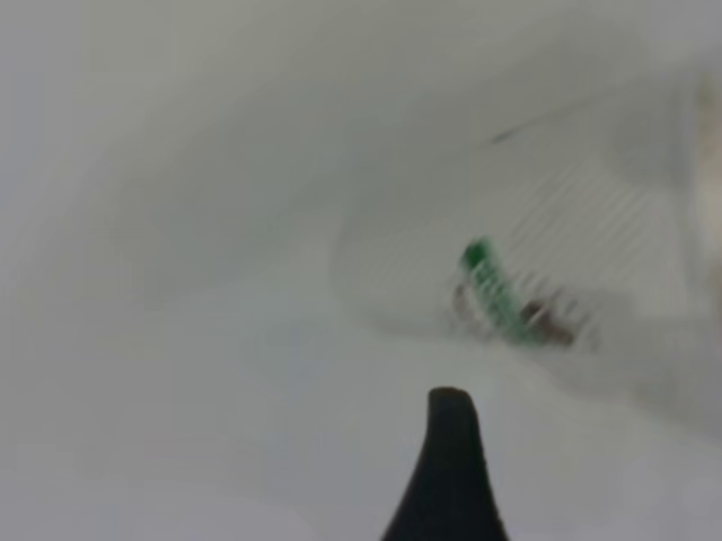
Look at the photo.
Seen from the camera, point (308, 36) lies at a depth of 32.4 cm.
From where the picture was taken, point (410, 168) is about 31.1 cm away.
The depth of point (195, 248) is 37.0 cm.
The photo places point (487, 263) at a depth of 30.0 cm.
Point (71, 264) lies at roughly 41.3 cm from the camera.
